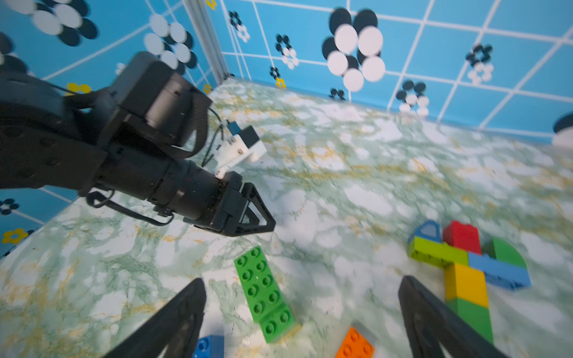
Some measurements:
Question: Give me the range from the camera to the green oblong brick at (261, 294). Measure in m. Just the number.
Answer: 0.190

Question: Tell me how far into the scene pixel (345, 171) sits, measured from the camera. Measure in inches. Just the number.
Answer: 15.4

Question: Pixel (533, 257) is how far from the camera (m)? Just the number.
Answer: 0.278

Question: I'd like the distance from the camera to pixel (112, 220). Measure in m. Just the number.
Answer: 0.377

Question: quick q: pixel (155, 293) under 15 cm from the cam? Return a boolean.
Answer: false

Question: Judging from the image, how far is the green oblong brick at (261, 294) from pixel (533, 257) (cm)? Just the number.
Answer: 37.3

